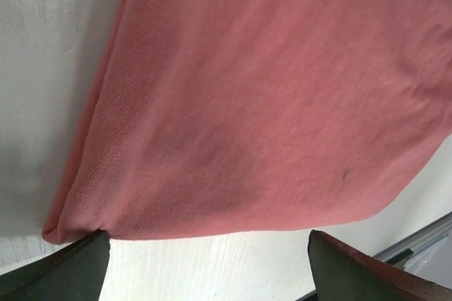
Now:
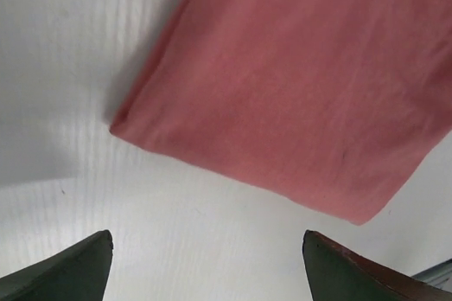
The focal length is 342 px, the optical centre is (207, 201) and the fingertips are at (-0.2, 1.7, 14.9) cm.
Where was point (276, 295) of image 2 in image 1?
[281, 272]
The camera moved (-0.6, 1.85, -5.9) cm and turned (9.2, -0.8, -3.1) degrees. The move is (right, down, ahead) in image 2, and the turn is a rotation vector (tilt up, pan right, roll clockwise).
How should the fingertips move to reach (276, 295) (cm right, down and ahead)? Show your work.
In image 1: (281, 272)
Lens distortion: small
With the camera's turn undone = (281, 272) rotated by (-9.2, 0.8, 3.1) degrees = (284, 336)
Disparity in y = 336 - 295 = 41 px
Pixels from centre = 336 - 201 = 135 px
Depth = (focal length × move down - pixels from centre × move ahead) / disparity = (342 × 1.85 - 135 × (-5.9)) / 41 = (632.7 - (-796.5)) / 41 = 1429.2 / 41 = 34.9 cm
Right of the camera = (x - centre x) × depth / focal length = (276 - 207) × 34.9 / 342 = 7.0 cm
Down from the camera = (y - centre y) × depth / focal length = (295 - 201) × 34.9 / 342 = 9.6 cm
Offset = (right, down, depth) - fingertips = (7.0, 9.6, 34.9) - (-0.2, 1.7, 14.9) = (7.2, 7.9, 20.0) cm
If I closed now, would that point be between the fingertips? no
